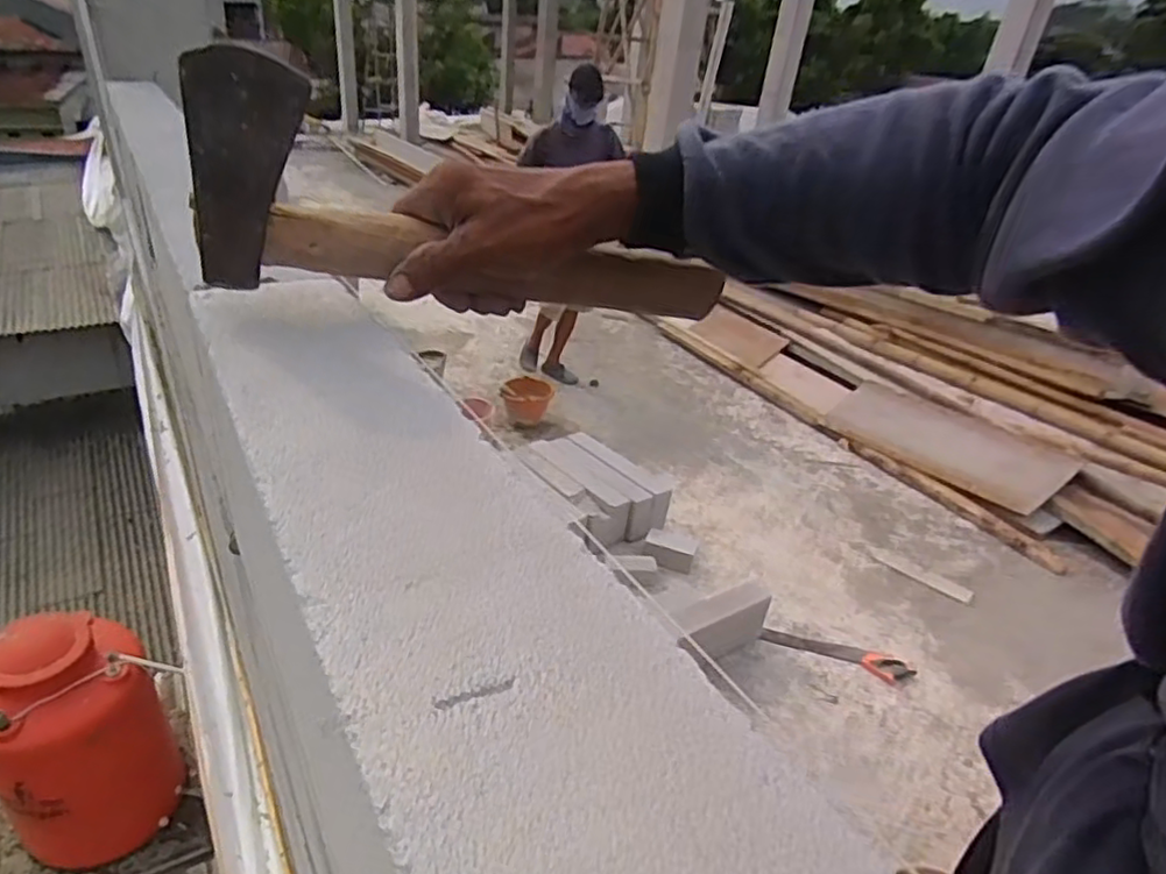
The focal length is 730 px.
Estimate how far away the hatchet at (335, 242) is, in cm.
42.6
